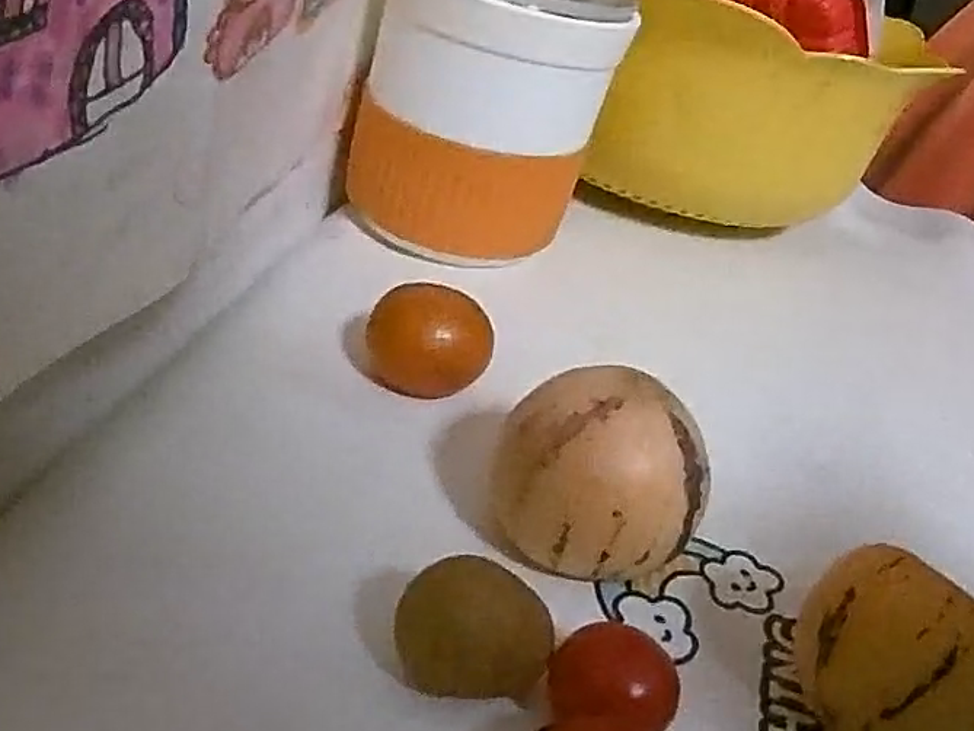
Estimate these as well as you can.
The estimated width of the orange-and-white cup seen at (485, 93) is 7.4 centimetres.
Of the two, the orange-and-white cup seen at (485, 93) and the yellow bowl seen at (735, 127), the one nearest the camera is the orange-and-white cup.
